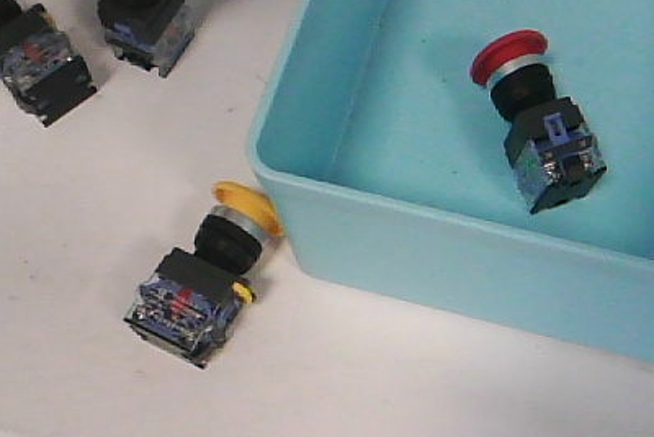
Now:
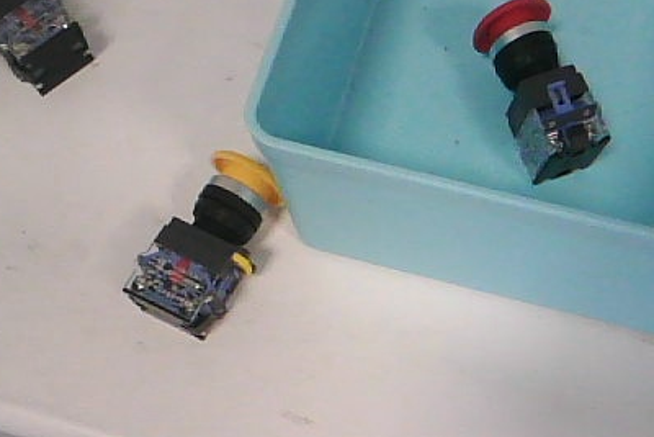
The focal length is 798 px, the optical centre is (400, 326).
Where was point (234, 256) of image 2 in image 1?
[234, 285]
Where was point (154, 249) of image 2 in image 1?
[155, 279]
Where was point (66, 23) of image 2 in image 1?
[70, 56]
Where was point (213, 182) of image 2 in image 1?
[214, 212]
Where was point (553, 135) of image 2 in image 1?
[550, 165]
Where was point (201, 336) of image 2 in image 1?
[202, 365]
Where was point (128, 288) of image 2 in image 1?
[129, 318]
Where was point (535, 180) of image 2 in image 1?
[532, 210]
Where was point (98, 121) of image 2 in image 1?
[101, 152]
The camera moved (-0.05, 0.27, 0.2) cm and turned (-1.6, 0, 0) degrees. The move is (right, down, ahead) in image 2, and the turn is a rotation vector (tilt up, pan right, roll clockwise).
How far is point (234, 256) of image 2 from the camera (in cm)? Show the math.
Match in image 1: (234, 285)
Lens distortion: small
Corrected for the turn = (234, 285) rotated by (1.6, 0, 0) degrees = (234, 263)
Parallax in y = 263 - 256 = 7 px, too small to triangulate
Depth by eye: about 34.9 cm
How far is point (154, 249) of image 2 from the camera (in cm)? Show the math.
Match in image 1: (155, 279)
Lens distortion: small
Corrected for the turn = (155, 279) rotated by (1.6, 0, 0) degrees = (155, 257)
Parallax in y = 257 - 249 = 8 px, too small to triangulate
Depth by eye: about 34.6 cm
